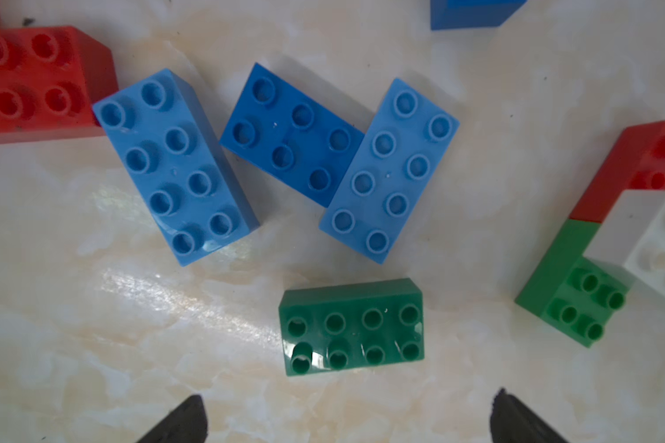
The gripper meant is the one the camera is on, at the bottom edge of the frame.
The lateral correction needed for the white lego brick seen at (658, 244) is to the right.
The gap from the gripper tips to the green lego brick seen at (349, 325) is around 41 millimeters.
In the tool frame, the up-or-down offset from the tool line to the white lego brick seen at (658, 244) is 37 millimeters up.
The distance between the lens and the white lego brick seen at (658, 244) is 117 millimeters.
